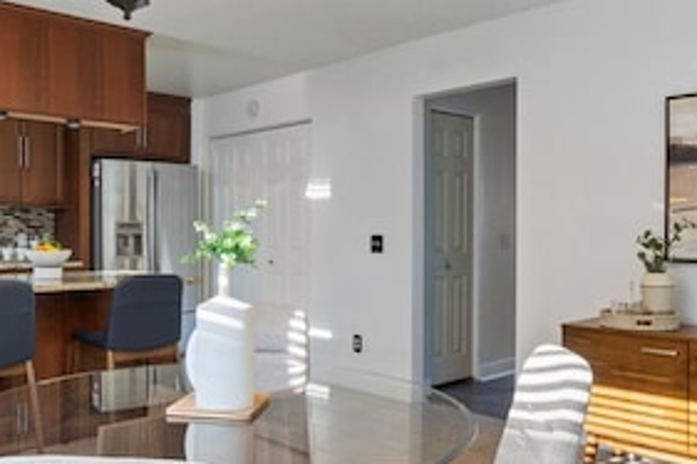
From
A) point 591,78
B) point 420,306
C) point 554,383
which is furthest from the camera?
point 420,306

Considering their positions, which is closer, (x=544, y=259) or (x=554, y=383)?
(x=554, y=383)

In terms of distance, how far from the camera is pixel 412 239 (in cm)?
486

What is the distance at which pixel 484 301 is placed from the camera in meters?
5.91

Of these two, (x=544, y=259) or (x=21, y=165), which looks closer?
(x=544, y=259)

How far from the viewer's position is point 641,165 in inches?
147

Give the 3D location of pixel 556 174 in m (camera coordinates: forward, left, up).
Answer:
(4.08, -1.15, 0.31)

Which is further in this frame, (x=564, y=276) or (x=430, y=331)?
(x=430, y=331)

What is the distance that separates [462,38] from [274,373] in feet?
9.12

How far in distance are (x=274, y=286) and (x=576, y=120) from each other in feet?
10.2

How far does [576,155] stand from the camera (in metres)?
4.00

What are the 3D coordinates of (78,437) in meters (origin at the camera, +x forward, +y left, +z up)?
(1.85, 0.71, -0.54)

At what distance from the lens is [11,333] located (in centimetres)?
312

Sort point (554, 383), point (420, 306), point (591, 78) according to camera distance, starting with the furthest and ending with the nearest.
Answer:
point (420, 306), point (591, 78), point (554, 383)

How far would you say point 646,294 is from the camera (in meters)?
3.46

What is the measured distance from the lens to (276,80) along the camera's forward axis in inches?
237

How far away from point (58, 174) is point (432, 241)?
2984 mm

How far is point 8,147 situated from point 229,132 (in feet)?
6.36

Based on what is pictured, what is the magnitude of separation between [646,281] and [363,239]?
218cm

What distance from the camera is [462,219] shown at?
5776mm

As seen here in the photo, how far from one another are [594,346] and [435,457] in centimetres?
198

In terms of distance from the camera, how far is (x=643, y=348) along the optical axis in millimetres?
3283

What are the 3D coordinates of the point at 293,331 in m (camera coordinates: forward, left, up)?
(2.79, 0.22, -0.39)
